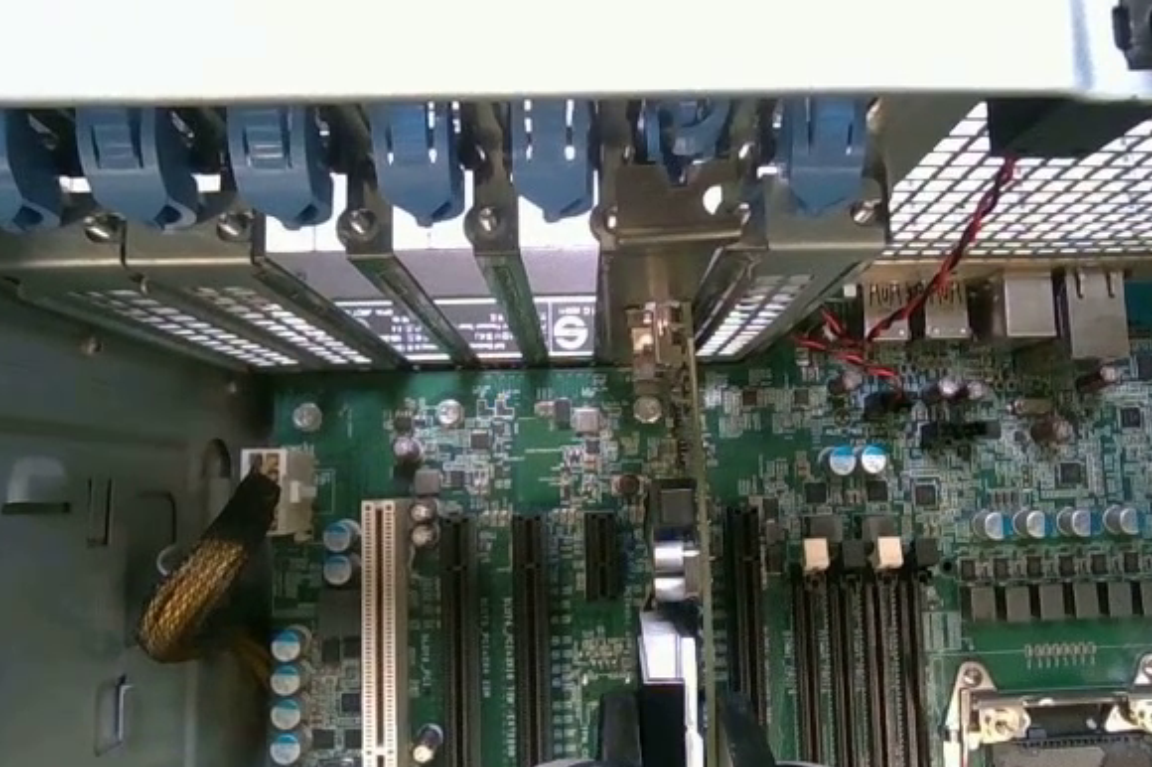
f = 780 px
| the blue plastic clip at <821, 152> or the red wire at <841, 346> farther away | the red wire |
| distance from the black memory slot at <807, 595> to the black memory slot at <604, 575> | 60 mm |
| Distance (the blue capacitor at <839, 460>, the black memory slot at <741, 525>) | 34 mm |
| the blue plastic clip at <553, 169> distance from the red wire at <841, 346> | 138 mm |
